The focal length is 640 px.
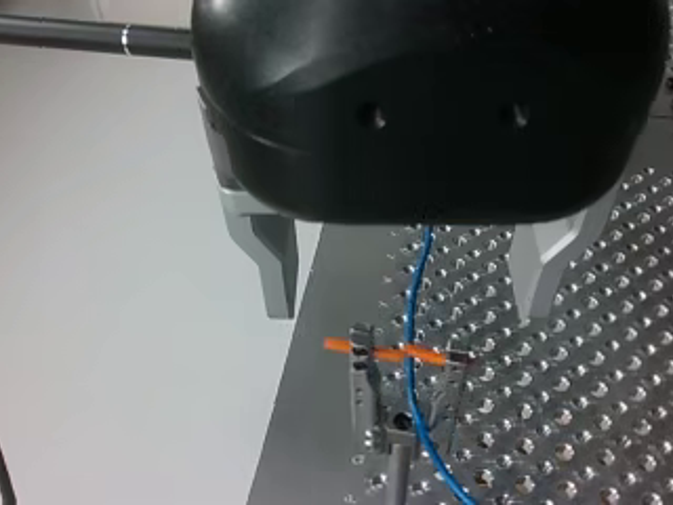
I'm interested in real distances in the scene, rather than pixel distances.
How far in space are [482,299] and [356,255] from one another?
0.086 m

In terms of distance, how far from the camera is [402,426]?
0.677ft

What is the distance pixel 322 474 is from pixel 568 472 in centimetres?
12.2

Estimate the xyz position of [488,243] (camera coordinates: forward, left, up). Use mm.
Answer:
(417, -100, 6)

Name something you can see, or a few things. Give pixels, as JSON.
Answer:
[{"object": "blue cable", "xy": [413, 316]}]

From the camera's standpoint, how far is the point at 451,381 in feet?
0.573

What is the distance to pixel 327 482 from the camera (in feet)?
1.030

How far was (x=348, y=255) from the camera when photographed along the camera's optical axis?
0.414 m

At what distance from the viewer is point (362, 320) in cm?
37.8

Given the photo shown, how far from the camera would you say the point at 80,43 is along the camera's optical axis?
67.6 centimetres

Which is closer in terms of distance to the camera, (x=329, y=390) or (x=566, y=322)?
(x=329, y=390)

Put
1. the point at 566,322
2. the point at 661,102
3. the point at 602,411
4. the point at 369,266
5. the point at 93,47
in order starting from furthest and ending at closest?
1. the point at 93,47
2. the point at 661,102
3. the point at 369,266
4. the point at 566,322
5. the point at 602,411

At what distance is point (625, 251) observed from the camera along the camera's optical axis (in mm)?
406

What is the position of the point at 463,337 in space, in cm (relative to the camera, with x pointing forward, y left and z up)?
(36.6, -7.4, -4.9)

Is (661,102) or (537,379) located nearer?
(537,379)

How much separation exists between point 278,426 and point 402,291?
0.113m

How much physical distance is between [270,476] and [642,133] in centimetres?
37.7

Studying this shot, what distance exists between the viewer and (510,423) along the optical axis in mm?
330
